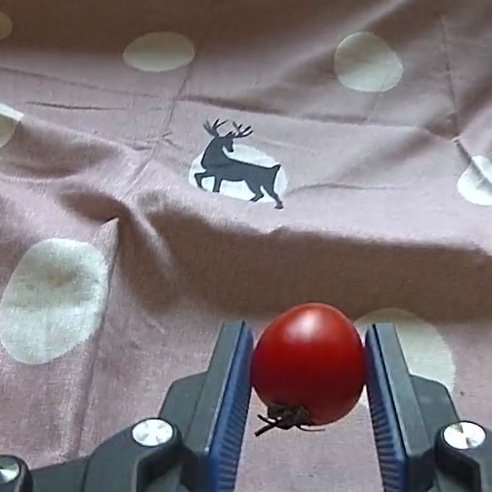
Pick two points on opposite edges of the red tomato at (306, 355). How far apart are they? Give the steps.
Physical size ≈ 2.8 cm
Opposite edges: (300, 305), (315, 424)
Size in the image = √((315 − 300)² + (424 − 305)²) = 120 px
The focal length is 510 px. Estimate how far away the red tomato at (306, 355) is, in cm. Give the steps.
Distance from the camera = focal length × physical size / size in the image = 510 × 2.8 / 120 = 11.9 cm
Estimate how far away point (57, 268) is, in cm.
23.2
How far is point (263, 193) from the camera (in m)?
0.347
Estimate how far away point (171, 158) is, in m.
0.352
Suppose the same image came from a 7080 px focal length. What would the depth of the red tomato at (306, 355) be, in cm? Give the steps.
Distance from the camera = focal length × physical size / size in the image = 7080 × 2.8 / 120 = 165.2 cm
